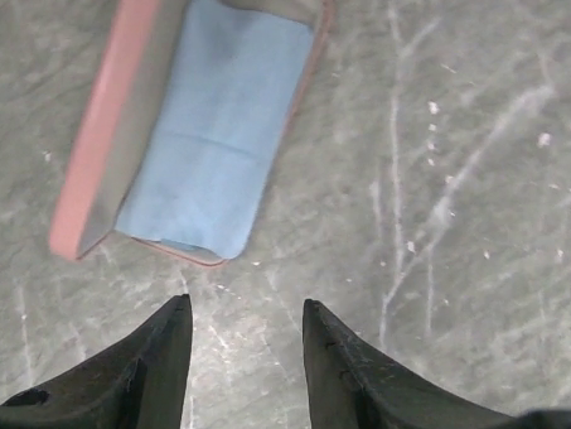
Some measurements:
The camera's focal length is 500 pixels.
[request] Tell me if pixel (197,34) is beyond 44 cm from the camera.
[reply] no
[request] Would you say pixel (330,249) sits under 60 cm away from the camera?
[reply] yes
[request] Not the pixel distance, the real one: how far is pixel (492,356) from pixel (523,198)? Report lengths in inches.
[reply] about 4.2 in
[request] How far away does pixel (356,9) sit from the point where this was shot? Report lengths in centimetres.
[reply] about 27.9 cm
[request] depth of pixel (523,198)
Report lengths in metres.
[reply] about 0.311 m
